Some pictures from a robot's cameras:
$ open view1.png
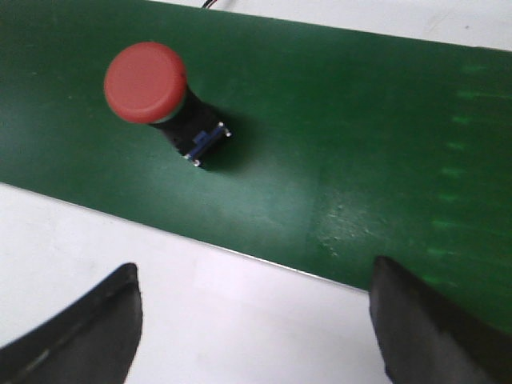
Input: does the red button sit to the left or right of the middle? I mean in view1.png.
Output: left
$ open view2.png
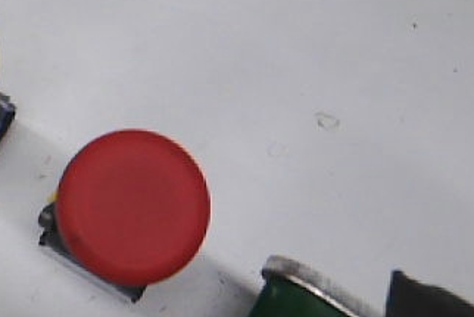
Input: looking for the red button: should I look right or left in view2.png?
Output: left
